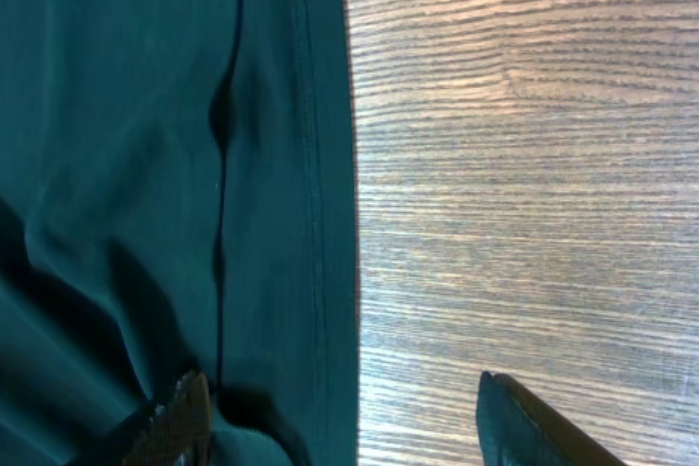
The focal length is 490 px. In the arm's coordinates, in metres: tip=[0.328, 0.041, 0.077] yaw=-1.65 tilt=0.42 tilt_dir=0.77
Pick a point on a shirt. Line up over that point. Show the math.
Shirt: pixel (56, 171)
Spot straight below the gripper: (435, 275)
Offset right in the picture ≈ -0.183 m
Offset up in the picture ≈ 0.033 m
Picture right, in the arm's axes = (cos(yaw), sin(yaw)) = (cos(-1.65), sin(-1.65)) = (-0.079, -0.997)
Picture up, in the arm's axes = (-sin(yaw), cos(yaw)) = (0.997, -0.079)
Move = offset right · picture right + offset up · picture up = -0.183 · (-0.079, -0.997) + 0.033 · (0.997, -0.079) = (0.047, 0.180) m
Goal = tip + move = (0.328, 0.041) + (0.047, 0.180) = (0.375, 0.221) m
Length of the move = √(0.047² + 0.180²) = 0.186 m
Lined up to begin with (within 0.02 m)? 0.186 ≥ 0.02, so no
